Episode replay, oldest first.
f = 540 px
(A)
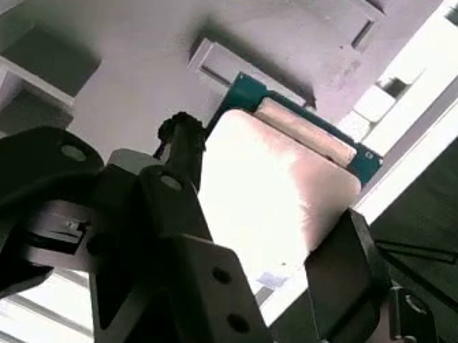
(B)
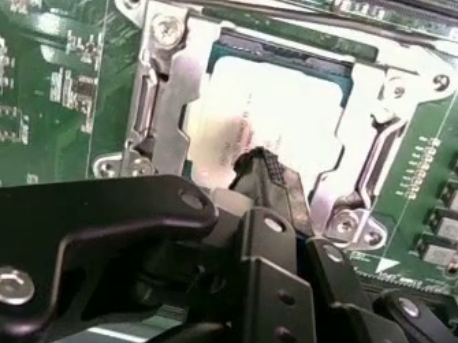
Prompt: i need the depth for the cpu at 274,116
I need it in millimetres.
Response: 167

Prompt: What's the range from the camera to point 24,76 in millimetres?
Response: 177

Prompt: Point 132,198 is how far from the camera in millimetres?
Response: 106

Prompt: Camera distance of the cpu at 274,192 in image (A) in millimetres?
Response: 146

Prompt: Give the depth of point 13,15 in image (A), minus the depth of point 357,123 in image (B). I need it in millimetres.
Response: 78

